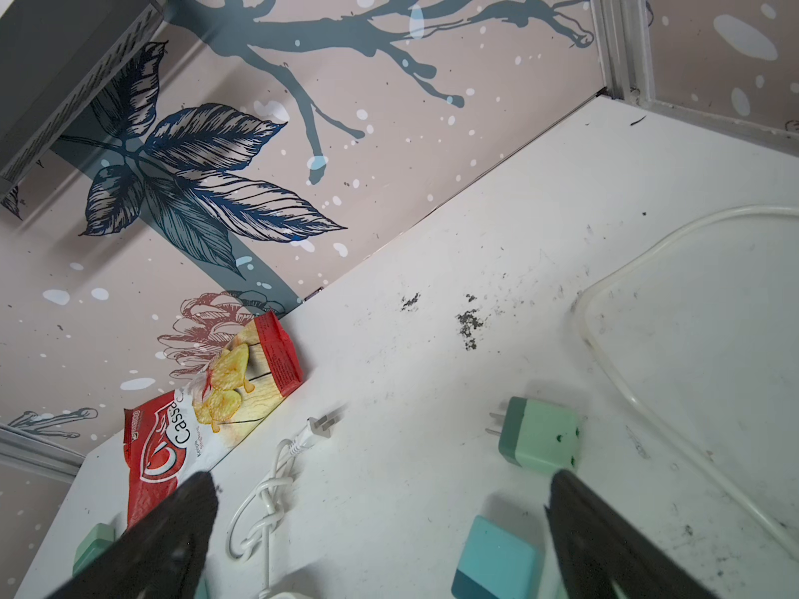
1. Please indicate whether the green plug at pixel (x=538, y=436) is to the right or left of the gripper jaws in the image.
right
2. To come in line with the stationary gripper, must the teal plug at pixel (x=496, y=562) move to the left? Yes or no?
yes
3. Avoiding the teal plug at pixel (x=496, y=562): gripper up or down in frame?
up
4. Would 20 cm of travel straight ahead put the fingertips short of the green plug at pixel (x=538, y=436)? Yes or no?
no
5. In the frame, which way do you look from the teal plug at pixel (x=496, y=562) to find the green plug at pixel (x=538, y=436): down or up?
up
